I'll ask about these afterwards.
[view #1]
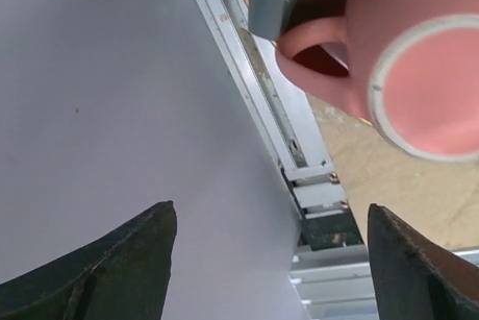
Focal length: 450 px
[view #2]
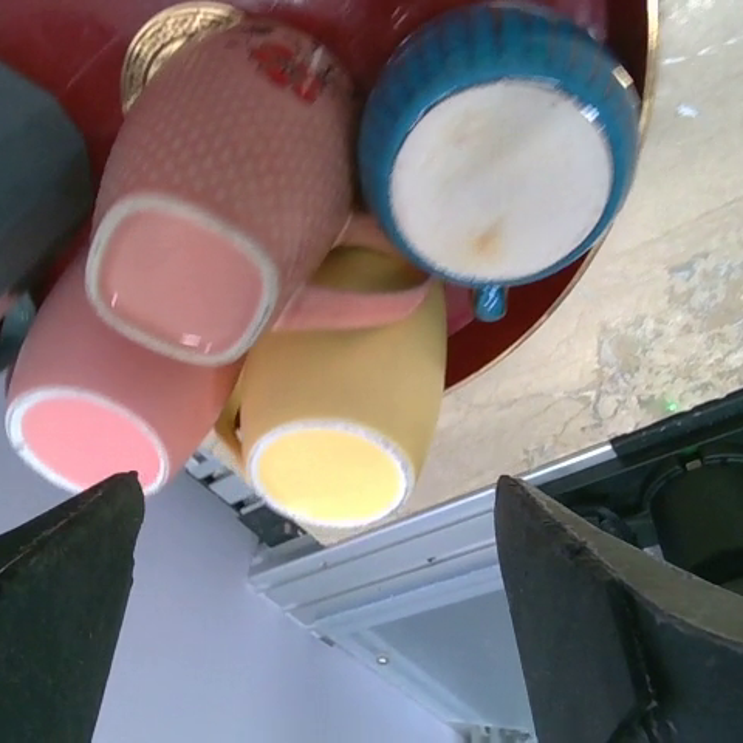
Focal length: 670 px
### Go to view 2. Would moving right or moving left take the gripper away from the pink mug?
right

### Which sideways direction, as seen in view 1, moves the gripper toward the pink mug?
right

